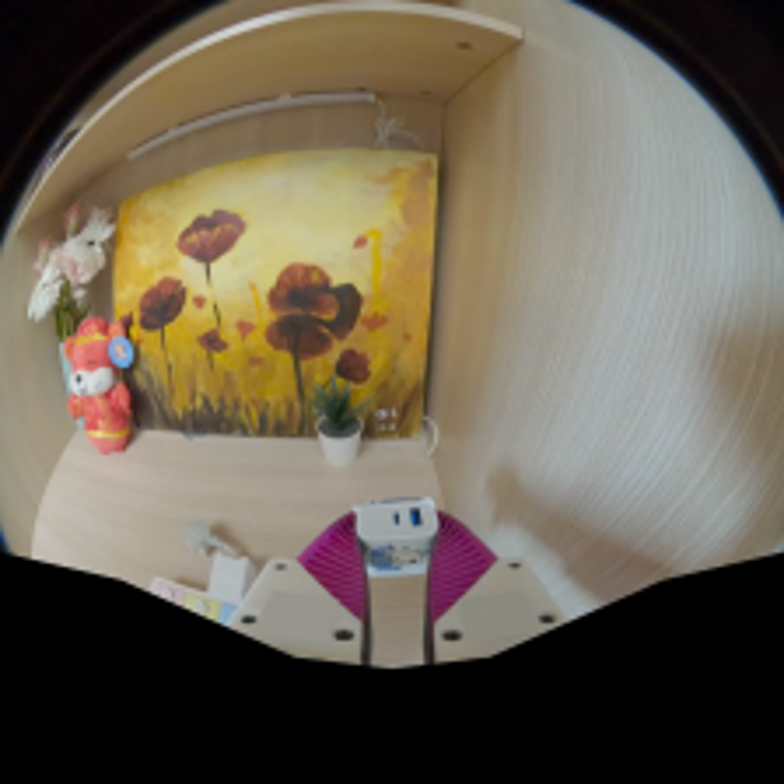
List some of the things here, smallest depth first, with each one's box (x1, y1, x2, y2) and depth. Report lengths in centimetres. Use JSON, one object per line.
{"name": "white box", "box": [206, 550, 259, 606], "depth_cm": 21.6}
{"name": "yellow flower painting", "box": [116, 150, 438, 438], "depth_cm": 33.6}
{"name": "small potted plant", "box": [312, 374, 368, 466], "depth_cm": 38.1}

